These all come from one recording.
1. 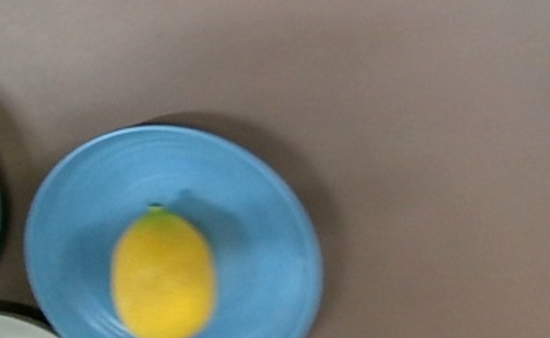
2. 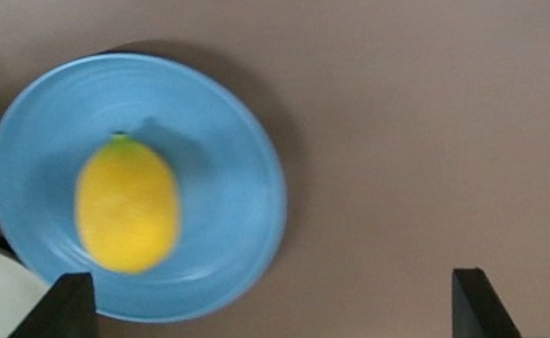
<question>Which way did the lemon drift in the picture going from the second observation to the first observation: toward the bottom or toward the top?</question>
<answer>toward the bottom</answer>
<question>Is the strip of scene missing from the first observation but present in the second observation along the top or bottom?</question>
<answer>bottom</answer>
